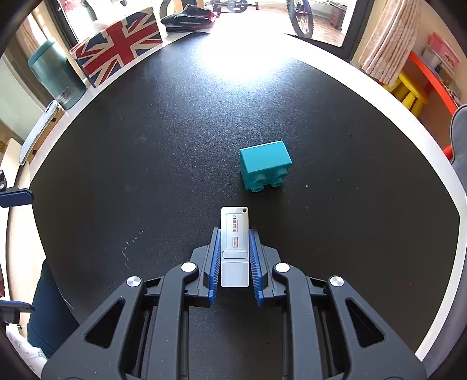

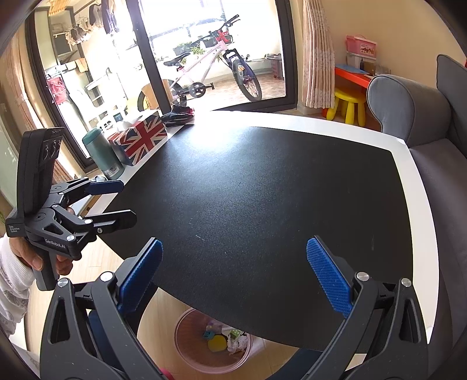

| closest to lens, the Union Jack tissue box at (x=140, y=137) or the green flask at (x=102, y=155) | green flask |
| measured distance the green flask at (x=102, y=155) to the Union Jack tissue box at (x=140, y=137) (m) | 0.125 |
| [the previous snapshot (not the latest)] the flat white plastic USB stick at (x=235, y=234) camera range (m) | 0.119 |
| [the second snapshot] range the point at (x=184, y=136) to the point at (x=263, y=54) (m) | 2.388 |
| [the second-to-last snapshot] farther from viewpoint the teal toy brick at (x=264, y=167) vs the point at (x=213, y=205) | point at (x=213, y=205) |
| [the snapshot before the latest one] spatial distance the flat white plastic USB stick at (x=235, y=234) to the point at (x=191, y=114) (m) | 0.127 |
